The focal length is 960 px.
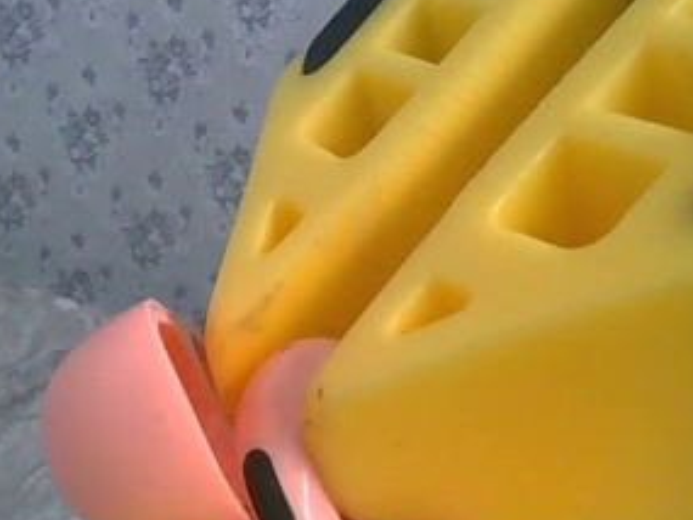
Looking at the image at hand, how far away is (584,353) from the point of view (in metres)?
0.063

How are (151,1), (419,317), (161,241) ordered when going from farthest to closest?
(161,241), (151,1), (419,317)

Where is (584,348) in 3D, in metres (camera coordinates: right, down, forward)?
(0.016, 0.006, 0.063)

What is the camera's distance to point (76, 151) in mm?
724

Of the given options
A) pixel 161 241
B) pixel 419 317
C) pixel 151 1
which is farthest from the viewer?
pixel 161 241

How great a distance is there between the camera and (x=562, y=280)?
2.50 inches

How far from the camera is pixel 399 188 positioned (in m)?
0.083

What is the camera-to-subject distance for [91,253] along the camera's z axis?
751 mm

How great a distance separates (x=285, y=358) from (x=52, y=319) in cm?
60.9

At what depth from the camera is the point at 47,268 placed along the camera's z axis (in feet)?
2.508

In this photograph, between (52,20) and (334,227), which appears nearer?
(334,227)

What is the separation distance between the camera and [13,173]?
0.741 metres

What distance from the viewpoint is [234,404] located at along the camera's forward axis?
0.081 metres

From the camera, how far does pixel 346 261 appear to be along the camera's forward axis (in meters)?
0.082

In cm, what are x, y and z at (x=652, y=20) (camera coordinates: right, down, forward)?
(2.3, -1.8, 7.5)

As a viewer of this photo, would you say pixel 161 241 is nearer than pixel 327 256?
No

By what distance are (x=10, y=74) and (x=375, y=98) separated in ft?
2.227

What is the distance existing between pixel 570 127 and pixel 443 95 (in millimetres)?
16

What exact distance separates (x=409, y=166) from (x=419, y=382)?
2.4cm

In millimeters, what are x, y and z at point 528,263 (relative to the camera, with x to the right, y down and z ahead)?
(12, 0, 66)
